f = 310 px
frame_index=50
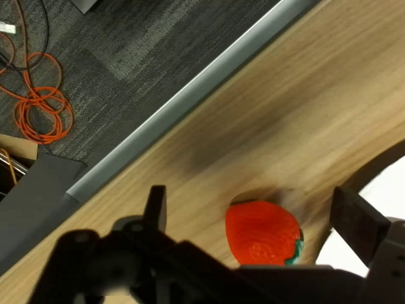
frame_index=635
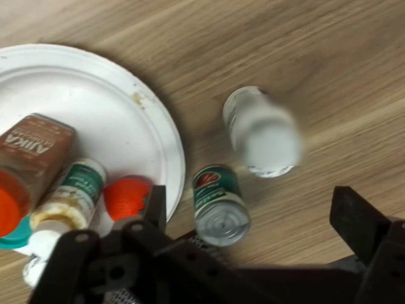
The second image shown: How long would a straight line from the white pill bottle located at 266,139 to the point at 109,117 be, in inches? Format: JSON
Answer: {"estimate_in": 5.7}
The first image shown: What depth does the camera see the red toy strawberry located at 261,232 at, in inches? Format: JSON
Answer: {"estimate_in": 7.2}
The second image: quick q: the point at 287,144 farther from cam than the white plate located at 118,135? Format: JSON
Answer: {"estimate": false}
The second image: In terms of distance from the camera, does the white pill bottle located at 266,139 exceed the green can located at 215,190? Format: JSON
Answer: {"estimate": false}
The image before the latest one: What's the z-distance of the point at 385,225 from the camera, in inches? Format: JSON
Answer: {"estimate_in": 4.9}
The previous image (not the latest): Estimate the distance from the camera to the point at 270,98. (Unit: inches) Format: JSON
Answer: {"estimate_in": 7.2}
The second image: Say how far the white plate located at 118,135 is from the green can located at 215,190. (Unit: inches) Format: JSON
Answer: {"estimate_in": 4.0}
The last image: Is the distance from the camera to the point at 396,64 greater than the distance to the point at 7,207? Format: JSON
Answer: {"estimate": true}
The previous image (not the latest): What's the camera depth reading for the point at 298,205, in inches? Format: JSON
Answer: {"estimate_in": 8.5}
